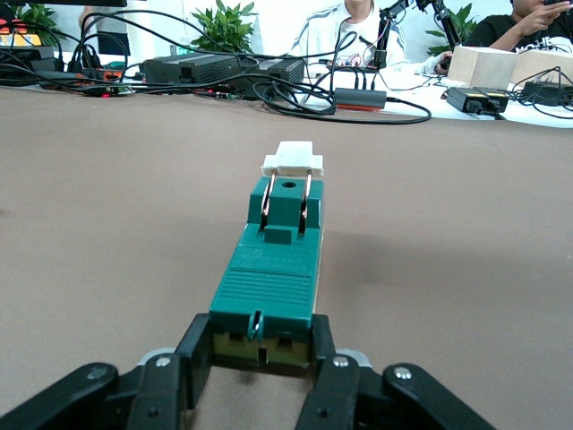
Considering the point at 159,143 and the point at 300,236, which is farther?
the point at 159,143

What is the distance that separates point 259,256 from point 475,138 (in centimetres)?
43.0

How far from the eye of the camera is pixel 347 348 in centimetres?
16.3

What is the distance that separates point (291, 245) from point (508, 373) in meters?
0.12

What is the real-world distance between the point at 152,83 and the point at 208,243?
53.5cm

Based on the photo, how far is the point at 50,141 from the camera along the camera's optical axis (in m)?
0.41

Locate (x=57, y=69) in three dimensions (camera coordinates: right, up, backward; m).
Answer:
(-0.538, 0.347, -0.800)

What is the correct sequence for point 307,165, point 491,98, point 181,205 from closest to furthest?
point 307,165, point 181,205, point 491,98

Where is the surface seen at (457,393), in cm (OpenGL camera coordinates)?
(7.0, -7.3, -14.4)

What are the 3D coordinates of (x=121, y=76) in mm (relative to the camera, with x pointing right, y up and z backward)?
(-352, 298, -722)

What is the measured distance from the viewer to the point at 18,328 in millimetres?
166

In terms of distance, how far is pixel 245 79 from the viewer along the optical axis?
61.7 centimetres

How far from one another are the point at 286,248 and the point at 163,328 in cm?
7.2

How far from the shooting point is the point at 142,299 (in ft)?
0.61

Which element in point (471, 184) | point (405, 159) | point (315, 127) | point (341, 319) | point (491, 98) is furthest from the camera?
point (491, 98)

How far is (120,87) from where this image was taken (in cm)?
62.6

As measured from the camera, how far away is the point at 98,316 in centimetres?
17.4

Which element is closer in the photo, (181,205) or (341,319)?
(341,319)

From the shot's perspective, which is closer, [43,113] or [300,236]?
[300,236]

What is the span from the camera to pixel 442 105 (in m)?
0.69

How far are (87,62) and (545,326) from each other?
2.823 feet

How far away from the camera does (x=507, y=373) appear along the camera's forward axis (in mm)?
153

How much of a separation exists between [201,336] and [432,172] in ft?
1.00
